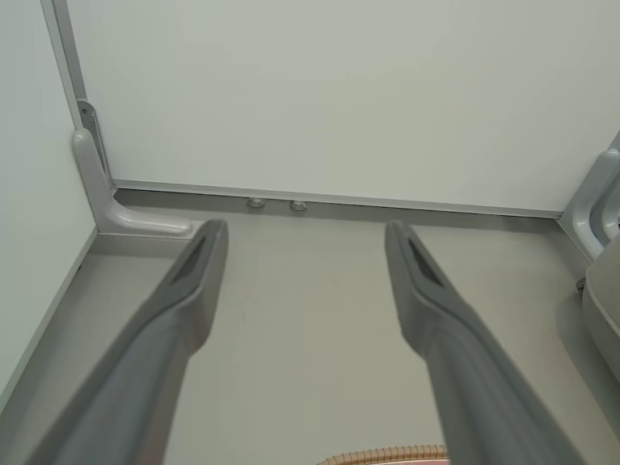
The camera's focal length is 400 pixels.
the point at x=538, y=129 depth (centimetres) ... 74.9
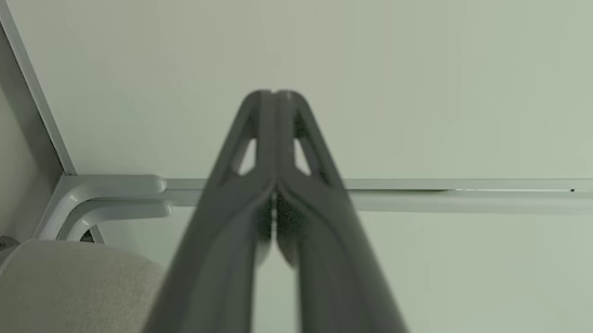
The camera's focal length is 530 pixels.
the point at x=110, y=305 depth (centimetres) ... 71.1
